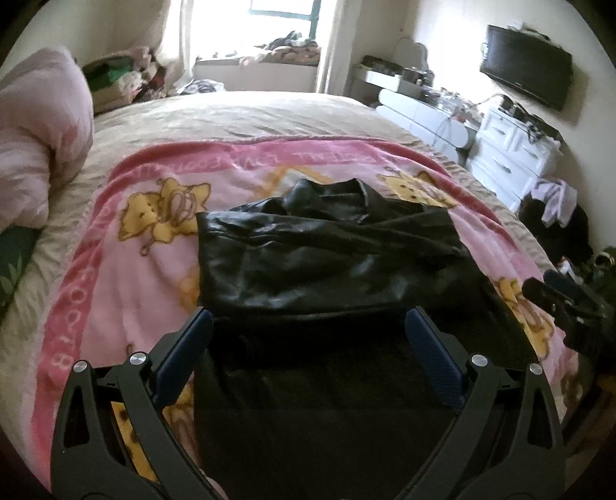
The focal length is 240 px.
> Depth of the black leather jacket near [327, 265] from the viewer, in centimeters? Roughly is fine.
30 centimeters
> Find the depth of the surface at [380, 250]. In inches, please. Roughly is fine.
13 inches
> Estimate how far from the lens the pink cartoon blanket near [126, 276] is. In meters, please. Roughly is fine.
0.27 meters
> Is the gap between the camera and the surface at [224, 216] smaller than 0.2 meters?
no
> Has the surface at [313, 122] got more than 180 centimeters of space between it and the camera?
no
